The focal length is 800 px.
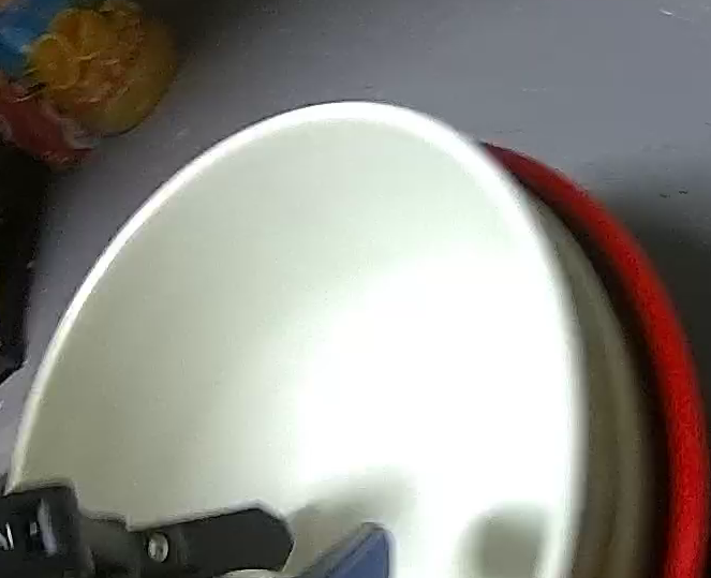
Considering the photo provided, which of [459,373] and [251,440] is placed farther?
[251,440]

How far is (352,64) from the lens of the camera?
0.355 meters

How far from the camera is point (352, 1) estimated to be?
382 millimetres

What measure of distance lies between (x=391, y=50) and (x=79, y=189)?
0.281 m

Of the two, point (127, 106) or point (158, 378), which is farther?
point (127, 106)

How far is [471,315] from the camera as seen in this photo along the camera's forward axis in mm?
178

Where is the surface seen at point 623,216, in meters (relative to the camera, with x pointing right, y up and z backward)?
(0.078, 0.022, -0.226)

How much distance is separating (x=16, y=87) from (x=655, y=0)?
1.343 feet

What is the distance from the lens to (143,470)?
22.1 centimetres

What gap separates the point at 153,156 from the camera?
1.517 ft

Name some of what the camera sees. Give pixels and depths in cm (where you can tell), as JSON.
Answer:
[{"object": "cream bowl", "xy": [324, 328], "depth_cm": 20.6}, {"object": "red bowl", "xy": [667, 339]}]

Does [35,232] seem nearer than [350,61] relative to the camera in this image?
No

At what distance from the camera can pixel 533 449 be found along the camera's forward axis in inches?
6.37

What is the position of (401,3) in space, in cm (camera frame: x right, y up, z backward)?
(1.6, 13.0, -35.1)

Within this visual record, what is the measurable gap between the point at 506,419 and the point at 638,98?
0.418 ft

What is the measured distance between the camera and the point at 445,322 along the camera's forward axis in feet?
0.600

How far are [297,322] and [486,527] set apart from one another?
7.3cm

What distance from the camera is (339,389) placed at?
8.09 inches
